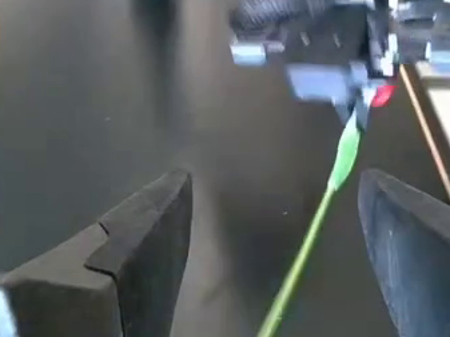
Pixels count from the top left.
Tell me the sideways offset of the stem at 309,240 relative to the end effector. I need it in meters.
0.056 m to the right, more or less.

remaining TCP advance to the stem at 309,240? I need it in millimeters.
Still 266 mm.

